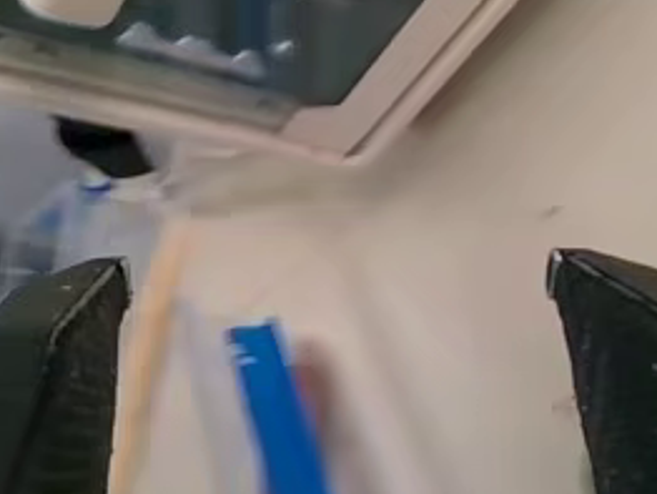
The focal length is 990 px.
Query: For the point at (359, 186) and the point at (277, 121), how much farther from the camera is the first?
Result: Around 9.6 cm, I think.
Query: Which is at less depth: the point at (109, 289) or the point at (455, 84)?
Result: The point at (109, 289) is the nearer one.
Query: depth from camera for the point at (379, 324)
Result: I'd estimate 41.1 cm.
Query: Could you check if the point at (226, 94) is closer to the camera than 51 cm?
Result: Yes.
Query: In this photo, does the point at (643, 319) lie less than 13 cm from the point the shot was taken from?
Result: Yes.
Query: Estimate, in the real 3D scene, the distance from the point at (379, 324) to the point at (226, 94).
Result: It's about 12.1 cm.
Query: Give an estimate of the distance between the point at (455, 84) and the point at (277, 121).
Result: Somewhere around 8.1 cm.
